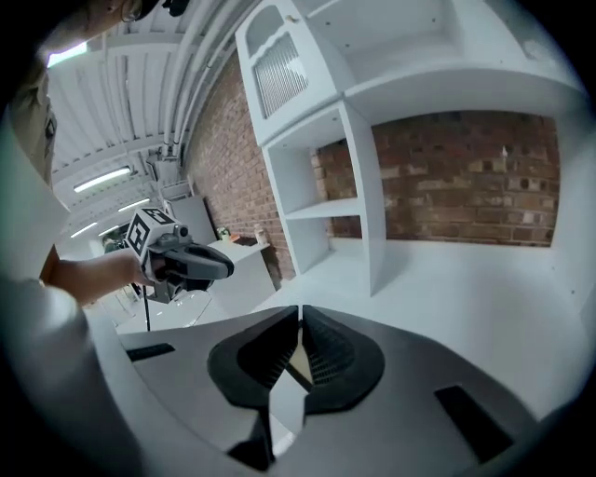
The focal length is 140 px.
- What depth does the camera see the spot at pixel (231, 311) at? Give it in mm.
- Approx. 1003mm
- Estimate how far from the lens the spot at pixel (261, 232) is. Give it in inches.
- Approx. 43.9in
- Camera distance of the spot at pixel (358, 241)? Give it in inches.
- Approx. 22.9in
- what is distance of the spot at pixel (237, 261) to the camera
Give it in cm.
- Approx. 97.0cm
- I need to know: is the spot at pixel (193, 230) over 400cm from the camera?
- No
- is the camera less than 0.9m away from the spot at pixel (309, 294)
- Yes
